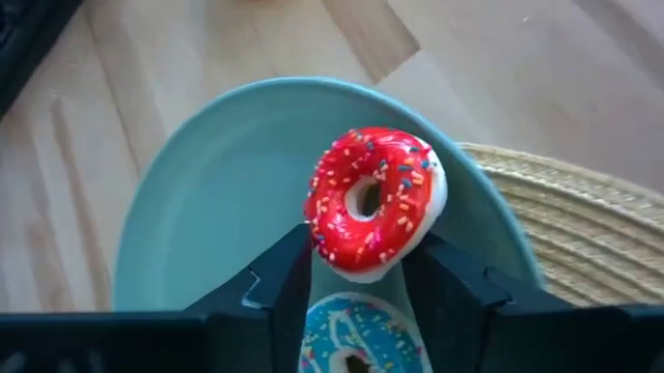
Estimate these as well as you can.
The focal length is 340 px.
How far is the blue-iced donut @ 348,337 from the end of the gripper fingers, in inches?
Measured from the fingertips, the blue-iced donut @ 348,337 is 1.2in away.
